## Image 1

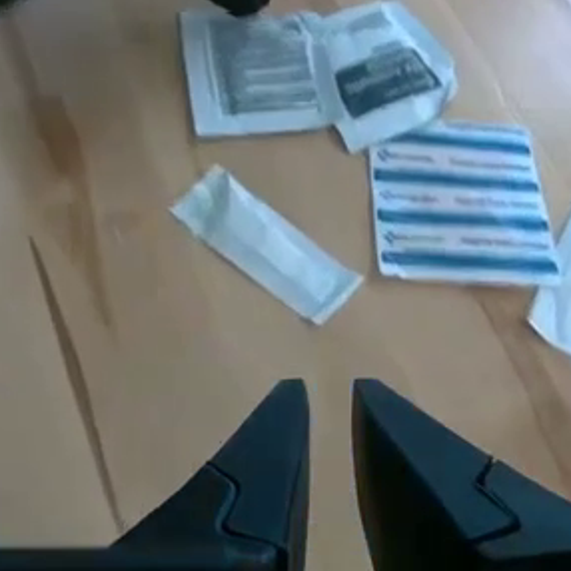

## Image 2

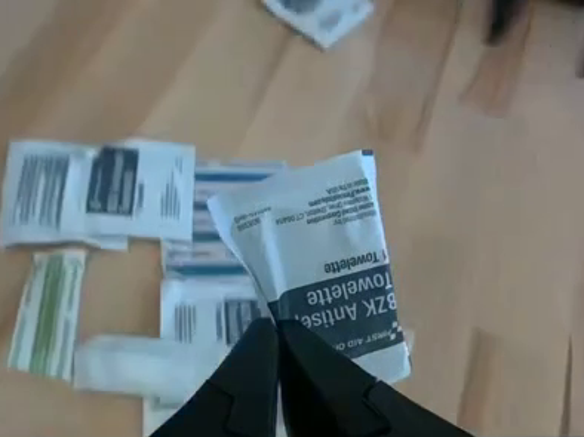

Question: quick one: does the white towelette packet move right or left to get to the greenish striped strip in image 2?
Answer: Left

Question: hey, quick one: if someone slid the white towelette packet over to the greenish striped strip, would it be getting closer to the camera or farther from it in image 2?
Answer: Farther

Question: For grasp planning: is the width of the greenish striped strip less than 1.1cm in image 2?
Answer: No

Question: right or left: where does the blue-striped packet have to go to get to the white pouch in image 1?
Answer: Left

